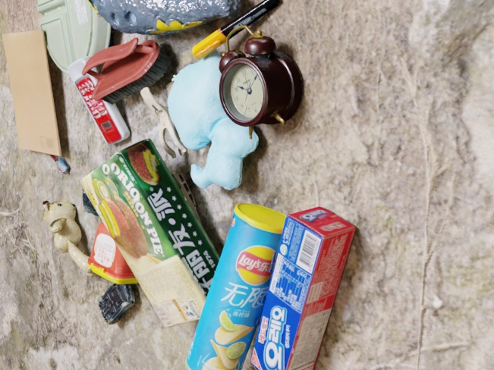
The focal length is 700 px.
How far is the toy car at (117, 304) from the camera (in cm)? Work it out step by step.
Edge pixels: (115, 283), (115, 323)
Actual size parallel to the image plane ≈ 6.4 cm
Apparent size = 323 - 283 = 40 px
Distance = focal length * actual size / apparent size = 700 * 6.4 / 40 = 112.0 cm
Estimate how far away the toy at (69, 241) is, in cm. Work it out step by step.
Edge pixels: (67, 201), (84, 272)
Actual size parallel to the image plane ≈ 12.6 cm
Apparent size = sqrt((84 - 67)^2 + (272 - 201)^2) = 73 px
Distance = focal length * actual size / apparent size = 700 * 12.6 / 73 = 120.8 cm
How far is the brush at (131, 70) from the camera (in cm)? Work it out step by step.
Edge pixels: (92, 97), (170, 60)
Actual size parallel to the image plane ≈ 11.7 cm
Apparent size = sqrt((170 - 92)^2 + (97 - 60)^2) = 86 px
Distance = focal length * actual size / apparent size = 700 * 11.7 / 86 = 95.2 cm
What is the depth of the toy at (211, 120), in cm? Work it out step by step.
Edge pixels: (182, 67), (237, 186)
Actual size parallel to the image plane ≈ 16.0 cm
Apparent size = sqrt((237 - 182)^2 + (186 - 67)^2) = 131 px
Distance = focal length * actual size / apparent size = 700 * 16.0 / 131 = 85.5 cm
